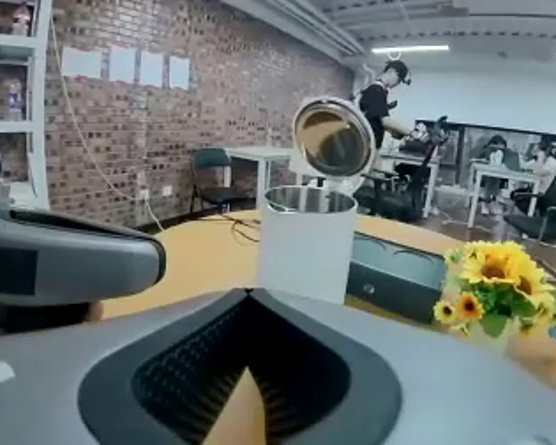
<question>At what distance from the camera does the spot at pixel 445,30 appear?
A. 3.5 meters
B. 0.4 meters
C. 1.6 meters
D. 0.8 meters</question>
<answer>A</answer>
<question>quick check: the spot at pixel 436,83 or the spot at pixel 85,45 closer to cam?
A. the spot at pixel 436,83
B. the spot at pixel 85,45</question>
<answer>B</answer>
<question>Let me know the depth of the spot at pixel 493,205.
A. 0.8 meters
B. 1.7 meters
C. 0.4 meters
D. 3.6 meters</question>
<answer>D</answer>
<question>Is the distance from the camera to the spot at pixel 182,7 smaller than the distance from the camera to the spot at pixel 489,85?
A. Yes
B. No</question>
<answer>A</answer>
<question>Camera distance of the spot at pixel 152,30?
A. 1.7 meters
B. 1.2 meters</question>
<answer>A</answer>
